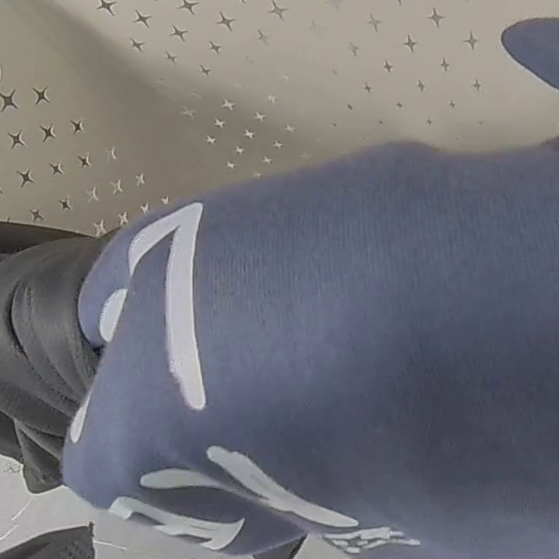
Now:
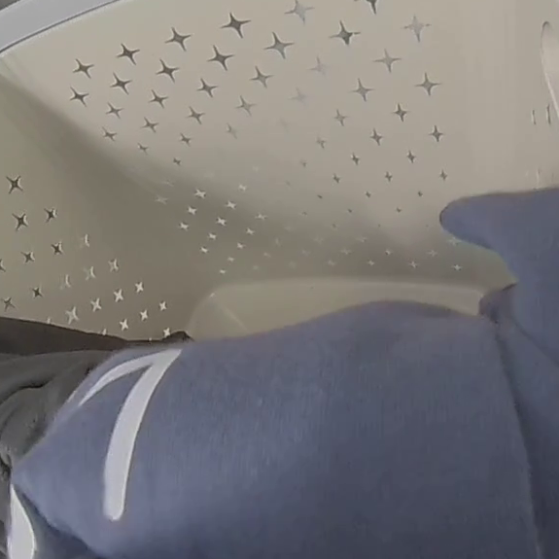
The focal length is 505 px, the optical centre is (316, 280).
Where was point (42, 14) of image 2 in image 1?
out of view
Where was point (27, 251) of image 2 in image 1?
[55, 163]
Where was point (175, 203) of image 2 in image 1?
[202, 116]
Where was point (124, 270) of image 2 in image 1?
[151, 184]
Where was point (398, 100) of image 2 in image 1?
[433, 4]
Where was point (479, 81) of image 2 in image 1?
out of view
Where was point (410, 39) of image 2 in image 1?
out of view
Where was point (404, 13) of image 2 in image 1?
out of view
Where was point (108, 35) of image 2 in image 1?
out of view
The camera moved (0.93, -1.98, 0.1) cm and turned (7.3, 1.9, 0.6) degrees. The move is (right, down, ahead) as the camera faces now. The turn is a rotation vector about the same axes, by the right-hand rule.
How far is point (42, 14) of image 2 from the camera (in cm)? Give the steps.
Match in image 1: out of view, so can't triangulate
Estimated depth ≈ 28.2 cm
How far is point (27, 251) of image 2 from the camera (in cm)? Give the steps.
Match in image 1: (55, 163)
Lens distortion: too large to triangulate
Estimated depth ≈ 35.4 cm
